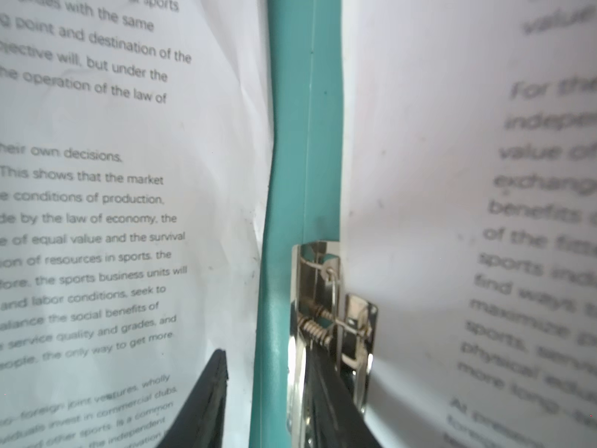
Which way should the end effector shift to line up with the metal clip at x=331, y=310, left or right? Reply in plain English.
Easy: right.

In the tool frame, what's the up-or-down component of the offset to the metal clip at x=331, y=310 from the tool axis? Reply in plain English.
0.01 metres up in the tool frame.

